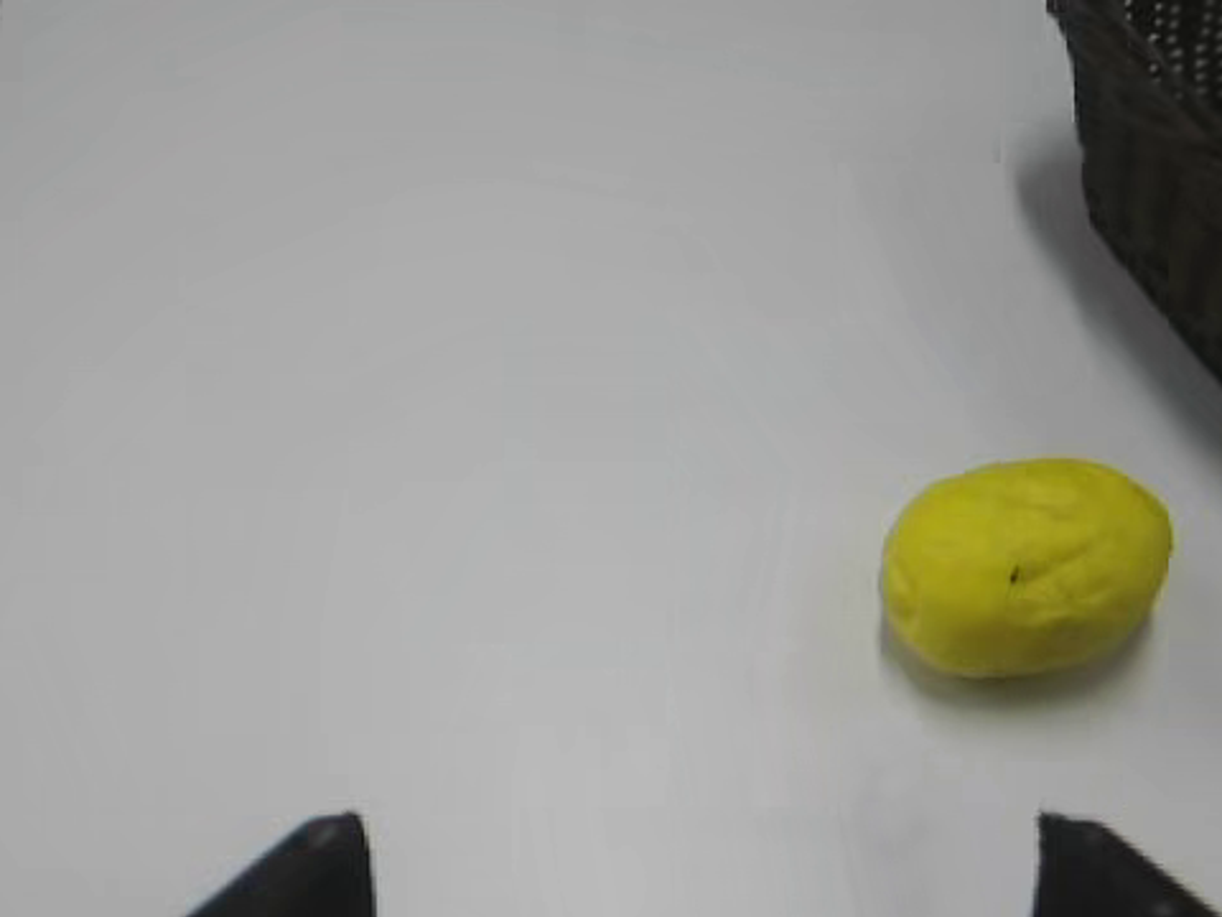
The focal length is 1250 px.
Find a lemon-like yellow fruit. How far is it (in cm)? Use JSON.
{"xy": [1024, 566], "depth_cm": 33.6}
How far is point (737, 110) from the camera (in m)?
0.516
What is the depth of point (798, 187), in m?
0.492
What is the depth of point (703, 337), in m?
0.455
